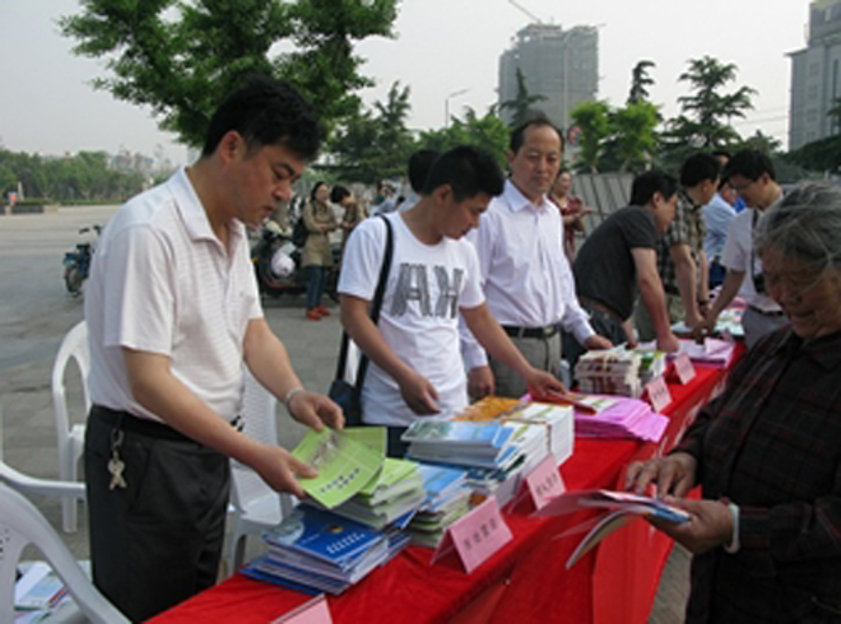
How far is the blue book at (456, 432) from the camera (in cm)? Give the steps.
Endpoints: (402, 435), (510, 435)
Real size: about 25.5 cm
Apparent size = 510 - 402 = 108 px
Focal length: about 730 px
Depth = focal length * real size / apparent size = 730 * 25.5 / 108 = 172.4 cm
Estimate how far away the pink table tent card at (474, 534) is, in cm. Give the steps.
Endpoints: (449, 546), (501, 510)
Real size: about 12.3 cm
Apparent size = sqrt((501 - 449)^2 + (546 - 510)^2) = 63 px
Depth = focal length * real size / apparent size = 730 * 12.3 / 63 = 142.5 cm
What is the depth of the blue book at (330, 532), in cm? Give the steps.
Endpoints: (264, 539), (382, 534)
Real size: about 21.5 cm
Apparent size = sqrt((382 - 264)^2 + (539 - 534)^2) = 118 px
Depth = focal length * real size / apparent size = 730 * 21.5 / 118 = 133.0 cm
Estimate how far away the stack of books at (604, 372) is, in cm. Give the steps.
Endpoints: (574, 372), (639, 372)
Real size: about 22.9 cm
Apparent size = 639 - 574 = 65 px
Depth = focal length * real size / apparent size = 730 * 22.9 / 65 = 257.2 cm
